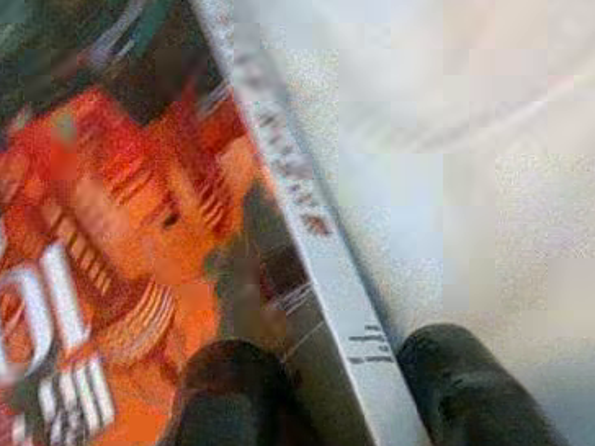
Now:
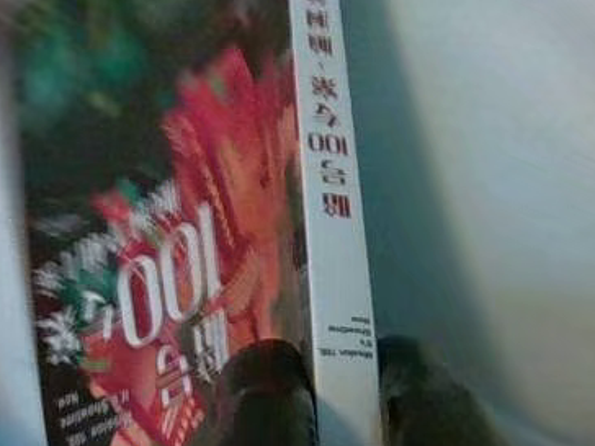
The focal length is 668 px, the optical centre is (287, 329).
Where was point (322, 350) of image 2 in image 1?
moved
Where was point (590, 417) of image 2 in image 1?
out of view
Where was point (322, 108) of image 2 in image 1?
moved
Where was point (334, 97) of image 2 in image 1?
moved
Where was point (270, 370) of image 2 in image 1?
on the gripper
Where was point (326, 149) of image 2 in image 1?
moved
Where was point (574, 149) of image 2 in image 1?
out of view
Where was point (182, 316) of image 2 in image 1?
moved
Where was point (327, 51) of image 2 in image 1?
moved
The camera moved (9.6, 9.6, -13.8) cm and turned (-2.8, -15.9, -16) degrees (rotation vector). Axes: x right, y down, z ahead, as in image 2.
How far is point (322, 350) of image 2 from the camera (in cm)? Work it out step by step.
Same point in image 1: it moved, so can't triangulate
Estimated depth ≈ 8.3 cm
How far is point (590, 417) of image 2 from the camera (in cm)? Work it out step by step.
Same point in image 1: out of view, so can't triangulate
Estimated depth ≈ 15.2 cm
